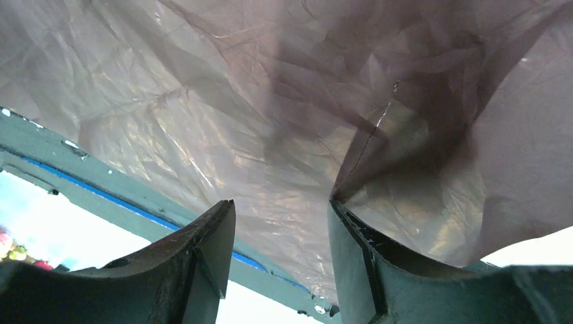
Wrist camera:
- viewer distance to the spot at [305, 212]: 6.2 inches.
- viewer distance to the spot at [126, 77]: 5.6 inches.
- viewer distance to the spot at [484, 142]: 3.6 inches.
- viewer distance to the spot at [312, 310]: 9.5 inches.
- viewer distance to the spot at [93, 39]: 5.2 inches.
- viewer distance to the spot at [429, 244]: 5.4 inches.
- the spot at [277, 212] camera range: 6.6 inches.
